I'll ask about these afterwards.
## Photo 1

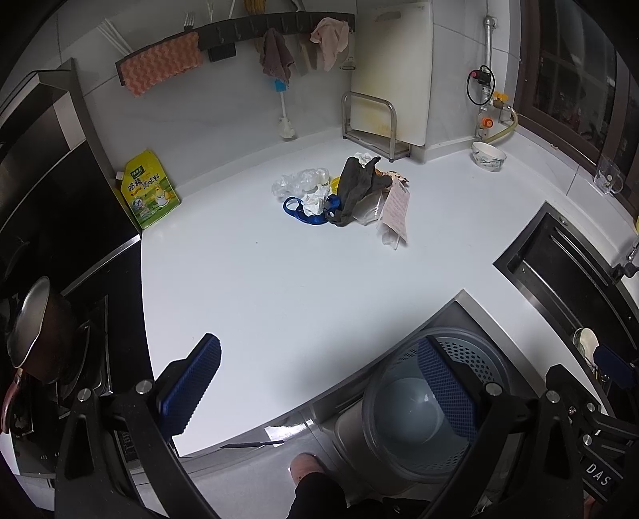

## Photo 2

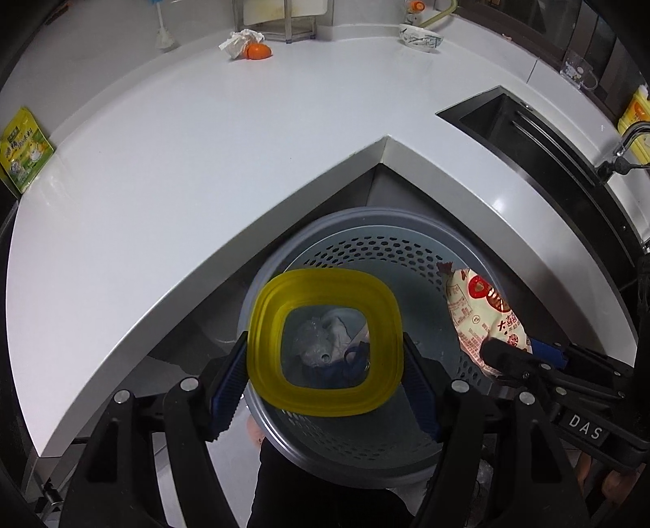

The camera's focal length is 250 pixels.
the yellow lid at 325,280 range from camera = 12.3 cm
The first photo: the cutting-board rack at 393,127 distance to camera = 51.4 cm
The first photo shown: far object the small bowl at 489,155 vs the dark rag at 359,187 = the small bowl
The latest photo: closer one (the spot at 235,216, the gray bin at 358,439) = the spot at 235,216
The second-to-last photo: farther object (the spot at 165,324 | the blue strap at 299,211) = the blue strap at 299,211
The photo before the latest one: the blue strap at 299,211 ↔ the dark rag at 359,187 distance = 12.8 cm
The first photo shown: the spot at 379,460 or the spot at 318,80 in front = the spot at 379,460
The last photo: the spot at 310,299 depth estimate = 12.5 cm
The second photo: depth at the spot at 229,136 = 19.0 cm
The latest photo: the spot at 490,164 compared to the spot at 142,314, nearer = the spot at 142,314
